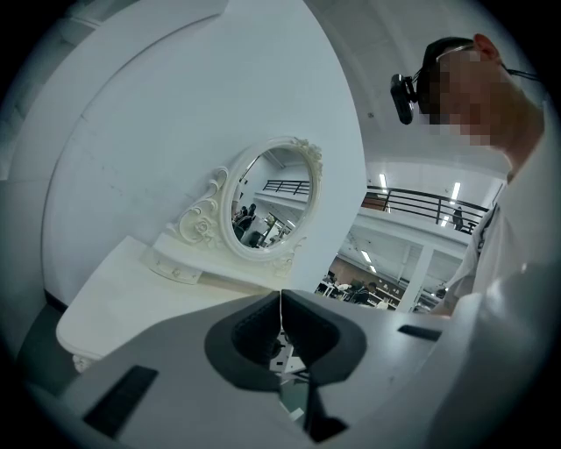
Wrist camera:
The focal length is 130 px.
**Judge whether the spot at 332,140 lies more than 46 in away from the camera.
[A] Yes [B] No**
[B]

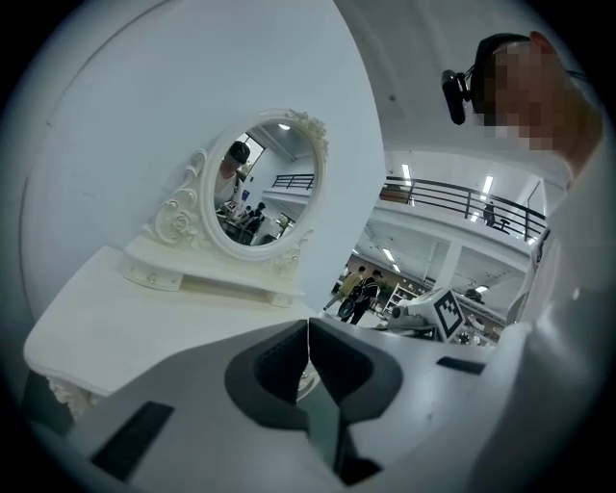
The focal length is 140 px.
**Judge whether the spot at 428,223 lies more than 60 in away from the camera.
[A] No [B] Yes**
[B]

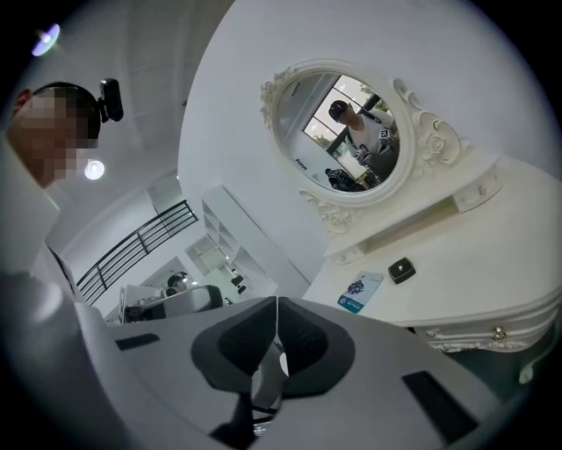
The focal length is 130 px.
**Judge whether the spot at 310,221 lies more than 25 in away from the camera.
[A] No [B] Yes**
[B]

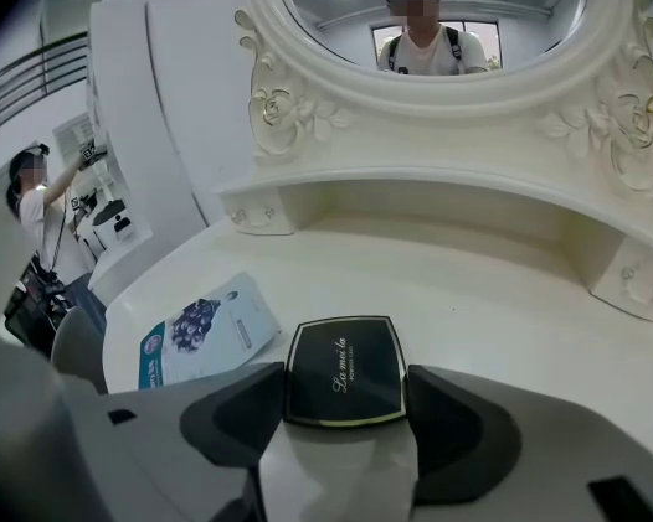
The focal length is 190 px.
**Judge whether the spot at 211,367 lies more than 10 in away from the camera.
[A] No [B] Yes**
[A]

